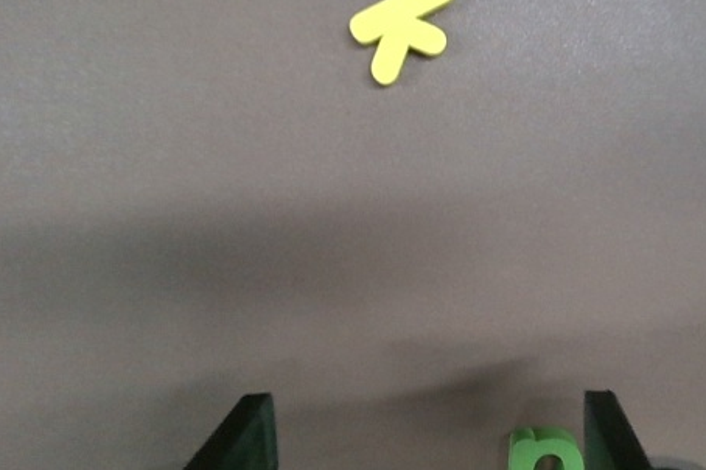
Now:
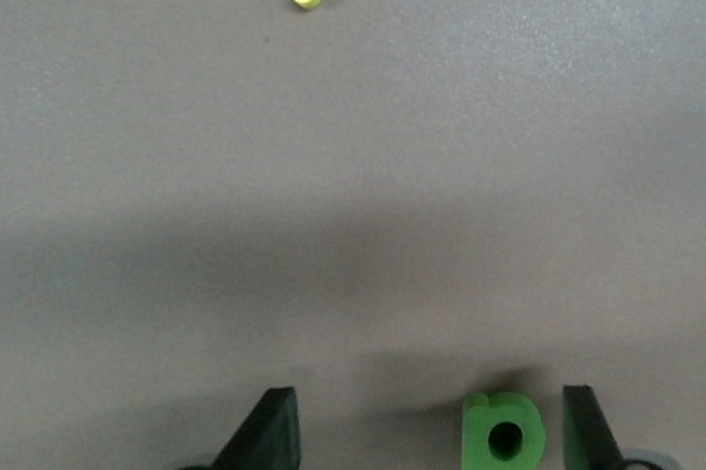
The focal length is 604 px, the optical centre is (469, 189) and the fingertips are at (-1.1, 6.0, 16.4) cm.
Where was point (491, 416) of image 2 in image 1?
[536, 449]
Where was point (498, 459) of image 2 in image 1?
out of view
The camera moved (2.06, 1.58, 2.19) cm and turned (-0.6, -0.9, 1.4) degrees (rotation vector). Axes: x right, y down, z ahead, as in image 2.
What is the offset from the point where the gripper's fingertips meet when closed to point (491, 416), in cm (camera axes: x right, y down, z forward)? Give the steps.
Same point in image 1: (536, 449)
Lens distortion: small
With the camera's turn undone = (536, 449) rotated by (0.6, 0.9, -1.4) degrees = (552, 440)
Shift in x = 552 − 491 = 61 px
Pixels from centre = 552 − 469 = 83 px
Depth = (focal length × move right − pixels from centre × move ahead) / shift = (604 × 2.06 − 83 × 2.19) / 61 = (1244.24 − 181.77) / 61 = 1062.47 / 61 = 17.4 cm
Right of the camera = (x − centre x) × depth / focal length = (491 − 469) × 17.4 / 604 = 0.6 cm
Down from the camera = (y − centre y) × depth / focal length = (416 − 189) × 17.4 / 604 = 6.5 cm
From the fingertips = (right, down, depth) − fingertips = (0.6, 6.5, 17.4) − (-1.1, 6.0, 16.4) = (1.7, 0.5, 1.0) cm
If I closed now, would that point be between the fingertips? maybe
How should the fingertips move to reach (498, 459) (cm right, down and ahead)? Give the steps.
Same point in image 1: out of view, so can't triangulate
Depth by eye ≈ 17.2 cm
Right of the camera = (x − centre x) × depth / focal length = (498 − 469) × 17.2 / 604 = 0.8 cm
Down from the camera = (y − centre y) × depth / focal length = (459 − 189) × 17.2 / 604 = 7.7 cm
From the fingertips = (right, down, depth) − fingertips = (0.8, 7.7, 17.2) − (-1.1, 6.0, 16.4) = (1.9, 1.7, 0.8) cm
If I closed now, would that point be between the fingertips? no
